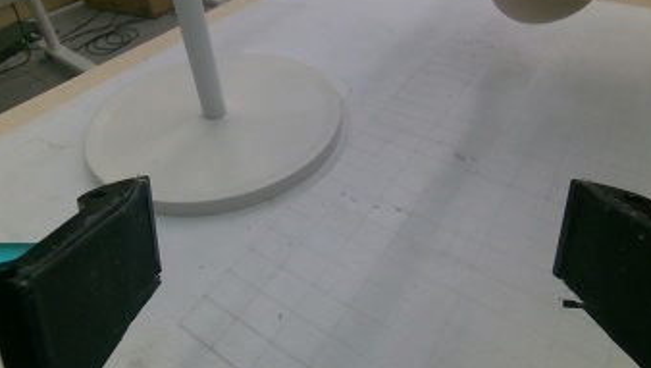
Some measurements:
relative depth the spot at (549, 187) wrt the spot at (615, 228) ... 21.6 centimetres
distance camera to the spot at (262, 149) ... 31.5 centimetres
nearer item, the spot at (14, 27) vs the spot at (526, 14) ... The spot at (526, 14)
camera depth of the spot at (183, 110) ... 35.3 centimetres
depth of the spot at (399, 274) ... 24.6 centimetres
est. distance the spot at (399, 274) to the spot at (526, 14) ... 27.4 centimetres
